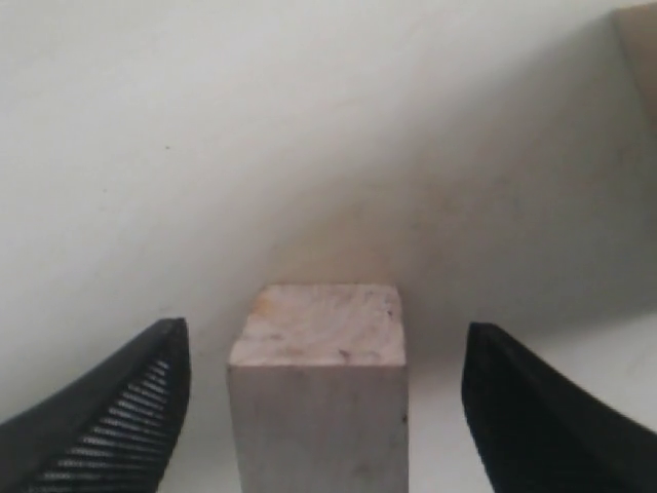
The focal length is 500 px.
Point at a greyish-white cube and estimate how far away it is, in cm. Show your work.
Pixel: (319, 402)
Edges: (229, 388), (407, 388)
Size in the image = 407 - 229 = 178 px
Real size ≈ 3.8 cm
Depth = focal length * real size / size in the image = 500 * 3.8 / 178 = 10.7 cm
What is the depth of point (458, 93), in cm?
12.5
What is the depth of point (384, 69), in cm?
12.6
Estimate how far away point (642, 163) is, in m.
0.125
